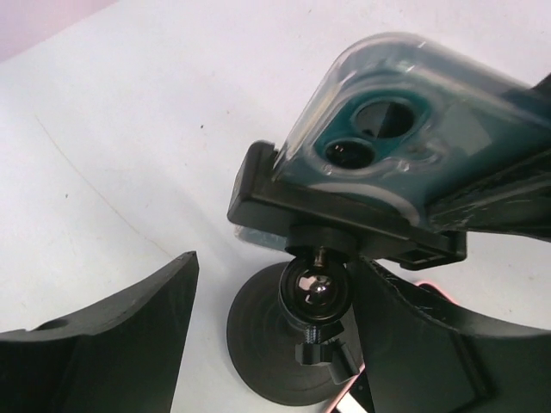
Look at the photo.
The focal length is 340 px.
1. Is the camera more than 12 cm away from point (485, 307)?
yep
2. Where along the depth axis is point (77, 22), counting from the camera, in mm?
419 mm
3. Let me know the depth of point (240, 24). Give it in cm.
42.3 cm
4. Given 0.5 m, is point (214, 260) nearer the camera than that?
yep
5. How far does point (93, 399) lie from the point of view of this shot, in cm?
6.8 cm
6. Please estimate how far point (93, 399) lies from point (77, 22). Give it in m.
0.494 m
